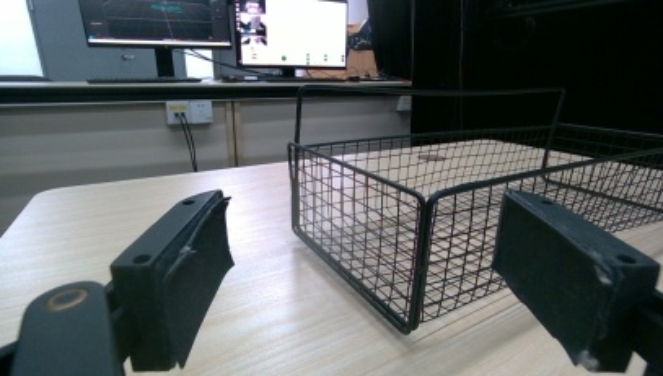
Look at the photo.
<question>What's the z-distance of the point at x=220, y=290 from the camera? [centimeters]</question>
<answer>Roughly 23.7 cm from the viewpoint.</answer>
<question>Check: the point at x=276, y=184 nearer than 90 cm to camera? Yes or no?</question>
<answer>Yes.</answer>
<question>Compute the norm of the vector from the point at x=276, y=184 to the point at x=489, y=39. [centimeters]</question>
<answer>Roughly 99.8 cm in a straight line.</answer>
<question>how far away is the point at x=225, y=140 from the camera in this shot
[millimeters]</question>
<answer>The point at x=225, y=140 sits about 994 mm away.</answer>
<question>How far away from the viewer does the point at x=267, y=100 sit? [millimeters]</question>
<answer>The camera is 1019 mm from the point at x=267, y=100.</answer>
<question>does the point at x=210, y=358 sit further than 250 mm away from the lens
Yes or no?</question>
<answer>No.</answer>
